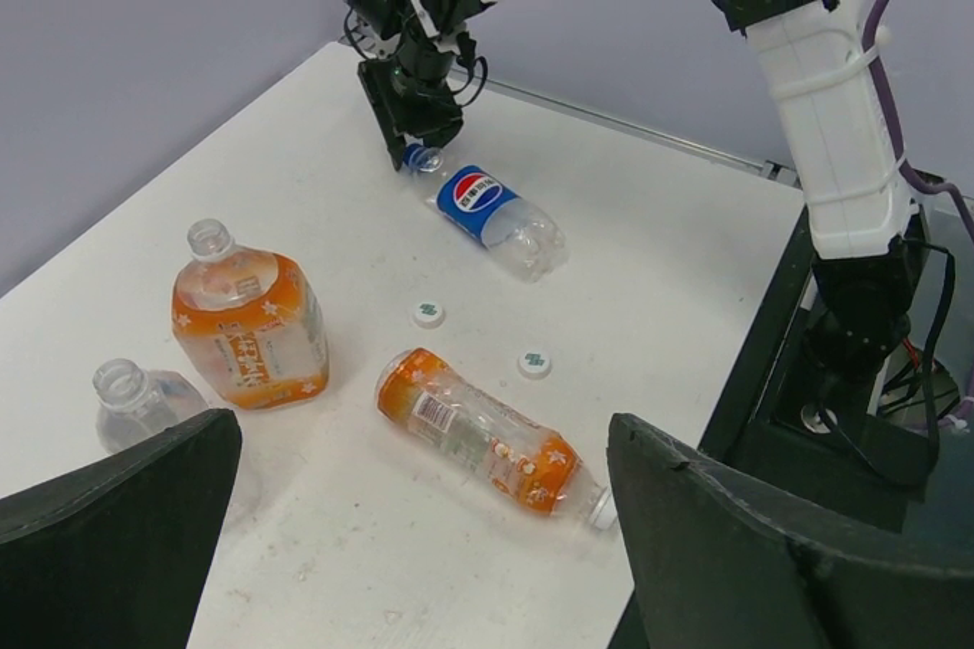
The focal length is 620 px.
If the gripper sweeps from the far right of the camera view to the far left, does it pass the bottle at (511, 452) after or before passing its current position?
before
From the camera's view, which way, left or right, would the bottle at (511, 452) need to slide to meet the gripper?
left
